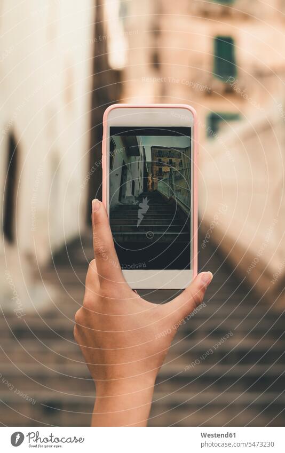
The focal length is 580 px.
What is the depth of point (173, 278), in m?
0.44
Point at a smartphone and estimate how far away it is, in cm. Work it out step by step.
Position in the image: (151, 192)
Edge pixels: (145, 105), (159, 288)
Apparent size = sqrt((159 - 145)**2 + (288 - 105)**2) = 184 px
Real size ~ 13.6 cm
Distance = focal length * real size / apparent size = 580 * 13.6 / 184 = 42.9 cm
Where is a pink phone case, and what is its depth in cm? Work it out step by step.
Position in the image: (195, 163)
Edge pixels: (127, 104), (196, 273)
Apparent size = sqrt((196 - 127)**2 + (273 - 104)**2) = 183 px
Real size ~ 13.7 cm
Distance = focal length * real size / apparent size = 580 * 13.7 / 183 = 43.4 cm
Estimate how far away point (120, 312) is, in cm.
41.3
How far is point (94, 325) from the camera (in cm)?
42.2
